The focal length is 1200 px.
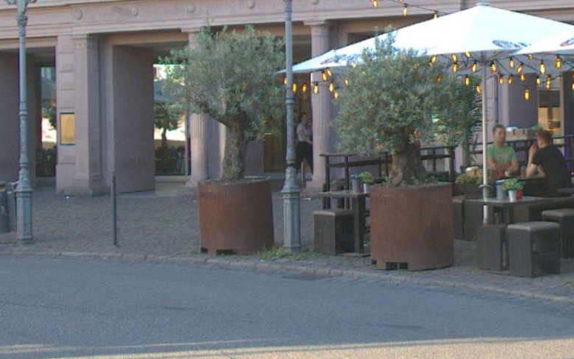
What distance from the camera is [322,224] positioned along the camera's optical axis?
18542 millimetres

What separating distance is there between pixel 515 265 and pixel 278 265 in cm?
320

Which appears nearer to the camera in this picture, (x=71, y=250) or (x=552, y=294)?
(x=552, y=294)

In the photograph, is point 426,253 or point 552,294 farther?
point 426,253

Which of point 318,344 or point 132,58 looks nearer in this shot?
point 318,344

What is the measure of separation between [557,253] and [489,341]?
4054 millimetres

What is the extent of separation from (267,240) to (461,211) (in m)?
2.71

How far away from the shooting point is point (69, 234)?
1906 centimetres

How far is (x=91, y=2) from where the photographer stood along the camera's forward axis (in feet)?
85.8

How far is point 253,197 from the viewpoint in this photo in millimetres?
15627

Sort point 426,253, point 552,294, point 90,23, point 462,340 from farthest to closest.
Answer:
point 90,23
point 426,253
point 552,294
point 462,340

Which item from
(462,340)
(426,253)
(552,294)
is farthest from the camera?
(426,253)

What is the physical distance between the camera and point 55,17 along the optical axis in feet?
88.6

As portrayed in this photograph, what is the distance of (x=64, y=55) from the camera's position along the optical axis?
88.2 ft

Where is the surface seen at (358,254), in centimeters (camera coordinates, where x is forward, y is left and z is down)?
(1459, -87, 87)

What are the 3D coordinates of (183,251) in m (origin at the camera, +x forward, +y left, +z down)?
(16.05, 1.33, 0.88)

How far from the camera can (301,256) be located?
1489cm

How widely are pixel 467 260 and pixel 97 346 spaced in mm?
5943

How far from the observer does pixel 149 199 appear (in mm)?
24311

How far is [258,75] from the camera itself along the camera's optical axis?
15472 millimetres

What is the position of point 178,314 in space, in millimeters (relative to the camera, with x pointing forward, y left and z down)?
(10292, 890, 1069)

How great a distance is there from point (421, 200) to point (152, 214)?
28.9ft

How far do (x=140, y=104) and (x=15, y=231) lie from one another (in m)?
8.25
